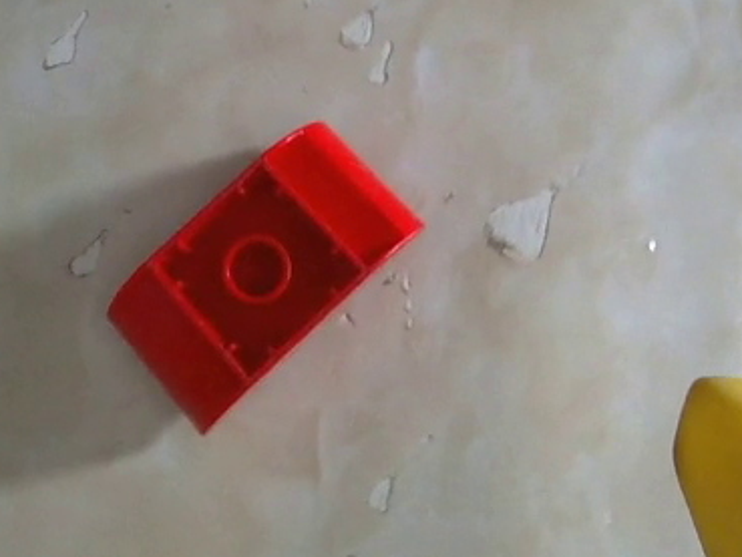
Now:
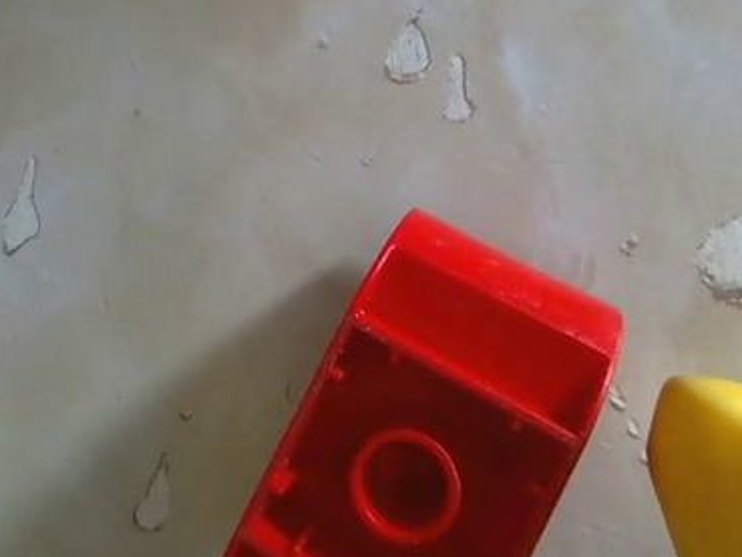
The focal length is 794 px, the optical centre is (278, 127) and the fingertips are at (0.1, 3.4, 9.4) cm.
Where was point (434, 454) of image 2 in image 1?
[280, 256]
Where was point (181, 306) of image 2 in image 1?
[151, 140]
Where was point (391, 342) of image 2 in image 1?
[279, 181]
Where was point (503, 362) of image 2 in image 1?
[341, 217]
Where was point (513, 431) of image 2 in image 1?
[332, 254]
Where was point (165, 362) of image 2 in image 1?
[127, 172]
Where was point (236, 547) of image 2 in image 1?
[142, 270]
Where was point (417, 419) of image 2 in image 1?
[278, 233]
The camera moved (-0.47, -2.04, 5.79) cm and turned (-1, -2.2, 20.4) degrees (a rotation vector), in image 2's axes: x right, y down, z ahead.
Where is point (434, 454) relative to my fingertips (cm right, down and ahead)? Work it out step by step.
In image 1: (280, 256)
Lens distortion: small
Corrected for the turn = (280, 256) rotated by (1, 2.2, -20.4) degrees = (352, 228)
Shift in y = 228 - 454 = -226 px
Pixels from centre = 228 - 127 = 101 px
Depth = (focal length × move down - pixels from centre × move ahead) / shift = (794 × (-2.04) - 101 × 5.79) / (-226) = (-1619.76 - 584.79) / (-226) = -2204.55 / (-226) = 9.8 cm
Right of the camera = (x - centre x) × depth / focal length = (434 - 278) × 9.8 / 794 = 1.9 cm
Down from the camera = (y - centre y) × depth / focal length = (454 - 127) × 9.8 / 794 = 4.0 cm
Offset = (right, down, depth) - fingertips = (1.9, 4.0, 9.8) - (0.1, 3.4, 9.4) = (1.8, 0.6, 0.4) cm
Between the fingers? yes
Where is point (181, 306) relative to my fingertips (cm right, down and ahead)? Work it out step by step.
In image 1: (151, 140)
Lens distortion: small
Corrected for the turn = (151, 140) rotated by (1, 2.2, -20.4) degrees = (191, 164)
Shift in y = 164 - 306 = -142 px
Pixels from centre = 164 - 127 = 37 px
Depth = (focal length × move down - pixels from centre × move ahead) / shift = (794 × (-2.04) - 37 × 5.79) / (-142) = (-1619.76 - 214.23) / (-142) = -1833.99 / (-142) = 12.9 cm
Right of the camera = (x - centre x) × depth / focal length = (181 - 278) × 12.9 / 794 = -1.6 cm
Down from the camera = (y - centre y) × depth / focal length = (306 - 127) × 12.9 / 794 = 2.9 cm
Offset = (right, down, depth) - fingertips = (-1.6, 2.9, 12.9) - (0.1, 3.4, 9.4) = (-1.7, -0.5, 3.5) cm
Between the fingers? no
